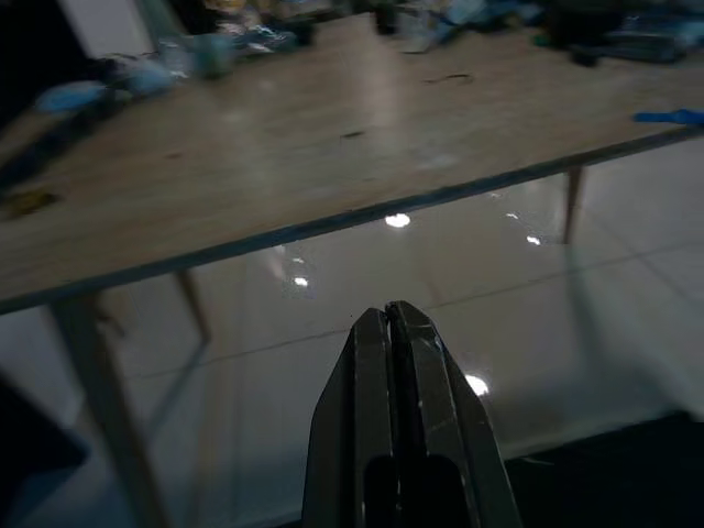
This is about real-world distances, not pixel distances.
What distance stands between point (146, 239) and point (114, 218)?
62 mm

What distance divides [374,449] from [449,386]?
17 millimetres

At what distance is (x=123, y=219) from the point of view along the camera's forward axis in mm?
399

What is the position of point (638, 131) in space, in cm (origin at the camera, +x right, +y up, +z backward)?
(21.7, 10.0, -34.6)

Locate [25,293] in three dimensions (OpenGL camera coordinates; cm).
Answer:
(-24.9, -2.4, -34.2)

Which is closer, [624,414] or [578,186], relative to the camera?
[624,414]

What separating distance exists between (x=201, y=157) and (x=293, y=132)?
0.097 metres

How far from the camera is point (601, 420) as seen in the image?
0.877 m

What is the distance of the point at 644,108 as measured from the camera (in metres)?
0.372

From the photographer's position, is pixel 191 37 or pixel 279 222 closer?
pixel 279 222

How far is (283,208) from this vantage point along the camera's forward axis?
0.359m

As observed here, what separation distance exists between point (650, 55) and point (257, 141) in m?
0.396

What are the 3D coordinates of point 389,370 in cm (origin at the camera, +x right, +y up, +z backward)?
(0.6, -2.0, -8.3)

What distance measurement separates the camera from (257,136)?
47.8 centimetres

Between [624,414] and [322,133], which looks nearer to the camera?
[322,133]

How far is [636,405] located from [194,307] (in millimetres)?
1000

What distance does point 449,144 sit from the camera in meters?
0.386

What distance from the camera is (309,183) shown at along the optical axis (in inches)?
15.00

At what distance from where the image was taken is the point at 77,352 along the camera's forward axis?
0.492 metres

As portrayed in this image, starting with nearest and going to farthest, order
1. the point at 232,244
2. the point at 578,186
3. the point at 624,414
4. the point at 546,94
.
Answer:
the point at 232,244 < the point at 546,94 < the point at 624,414 < the point at 578,186

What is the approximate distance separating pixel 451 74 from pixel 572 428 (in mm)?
718

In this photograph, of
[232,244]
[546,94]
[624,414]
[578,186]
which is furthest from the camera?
[578,186]

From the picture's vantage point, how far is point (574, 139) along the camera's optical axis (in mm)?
354
